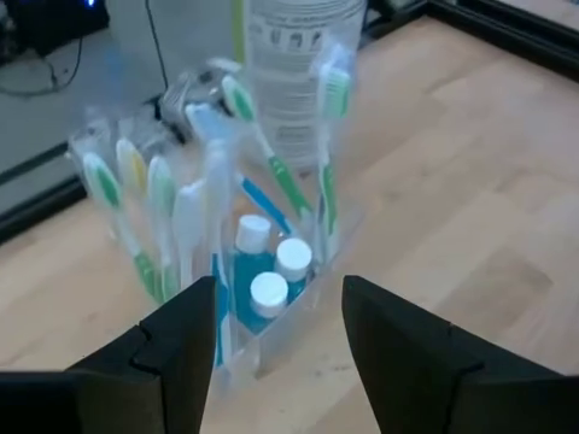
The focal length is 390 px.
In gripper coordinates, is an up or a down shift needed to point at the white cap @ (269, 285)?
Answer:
Down.
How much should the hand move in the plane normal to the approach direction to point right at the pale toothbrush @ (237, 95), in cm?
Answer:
Left: 1.4 centimetres, up: 4.6 centimetres.
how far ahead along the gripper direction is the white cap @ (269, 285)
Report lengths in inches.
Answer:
4.5 inches.
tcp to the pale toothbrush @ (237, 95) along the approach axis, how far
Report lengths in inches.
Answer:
5.7 inches.
